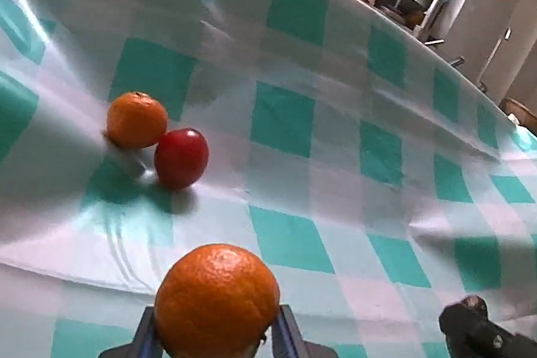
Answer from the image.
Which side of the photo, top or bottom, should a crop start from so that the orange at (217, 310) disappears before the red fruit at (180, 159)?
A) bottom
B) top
A
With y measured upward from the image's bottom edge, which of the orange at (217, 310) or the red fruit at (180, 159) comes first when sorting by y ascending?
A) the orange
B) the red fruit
A
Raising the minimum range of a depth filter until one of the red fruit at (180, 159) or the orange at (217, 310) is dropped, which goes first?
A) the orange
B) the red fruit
A
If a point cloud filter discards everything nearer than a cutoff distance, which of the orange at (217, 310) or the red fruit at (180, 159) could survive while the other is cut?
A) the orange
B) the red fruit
B
